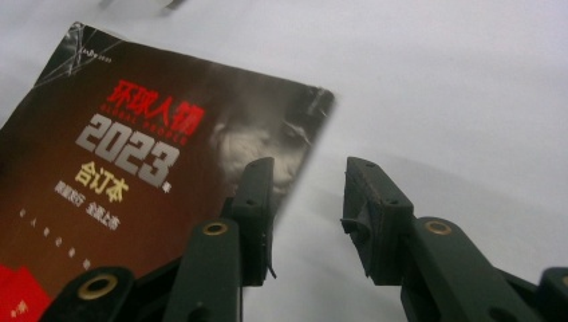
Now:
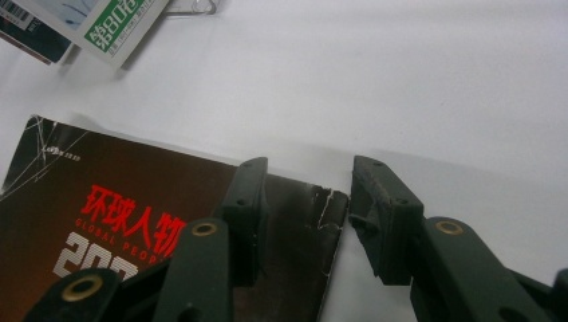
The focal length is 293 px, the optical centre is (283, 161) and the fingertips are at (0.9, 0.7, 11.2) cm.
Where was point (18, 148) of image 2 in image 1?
[57, 47]
